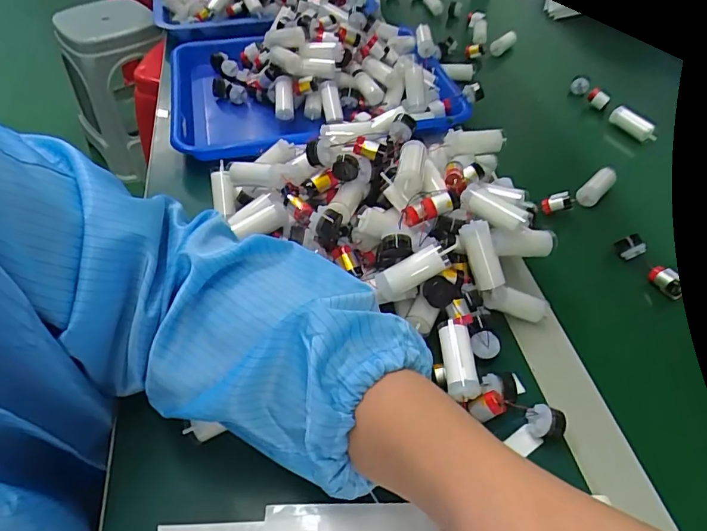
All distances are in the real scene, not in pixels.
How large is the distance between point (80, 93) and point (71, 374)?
184.8cm

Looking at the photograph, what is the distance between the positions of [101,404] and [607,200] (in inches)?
19.97

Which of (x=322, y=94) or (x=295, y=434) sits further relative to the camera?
(x=322, y=94)

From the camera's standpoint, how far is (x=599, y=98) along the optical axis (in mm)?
621

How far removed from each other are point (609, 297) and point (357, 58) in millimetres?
402

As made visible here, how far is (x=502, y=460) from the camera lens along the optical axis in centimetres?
18.9

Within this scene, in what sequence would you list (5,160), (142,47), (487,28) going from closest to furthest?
(5,160) → (487,28) → (142,47)

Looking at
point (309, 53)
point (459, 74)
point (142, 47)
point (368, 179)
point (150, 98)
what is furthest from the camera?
point (142, 47)

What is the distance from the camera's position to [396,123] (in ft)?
1.432

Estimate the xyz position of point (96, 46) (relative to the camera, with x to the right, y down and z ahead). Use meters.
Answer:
(-0.829, -0.706, 1.540)

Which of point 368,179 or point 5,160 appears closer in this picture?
point 5,160

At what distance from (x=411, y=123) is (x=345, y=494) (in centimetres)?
31.9

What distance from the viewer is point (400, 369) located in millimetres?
227

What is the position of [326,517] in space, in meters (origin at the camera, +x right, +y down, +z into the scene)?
(-0.016, 0.148, 0.281)

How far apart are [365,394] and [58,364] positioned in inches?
5.98

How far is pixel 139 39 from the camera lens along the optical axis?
1.512 m

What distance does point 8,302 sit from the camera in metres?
0.201

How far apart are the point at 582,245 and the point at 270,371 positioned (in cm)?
38.6

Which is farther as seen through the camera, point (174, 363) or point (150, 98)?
point (150, 98)

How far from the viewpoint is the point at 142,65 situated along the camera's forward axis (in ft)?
4.497

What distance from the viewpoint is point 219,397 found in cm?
24.0

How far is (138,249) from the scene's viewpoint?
0.813 ft

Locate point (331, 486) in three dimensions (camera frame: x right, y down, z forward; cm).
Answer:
(-1.0, 10.5, 22.6)
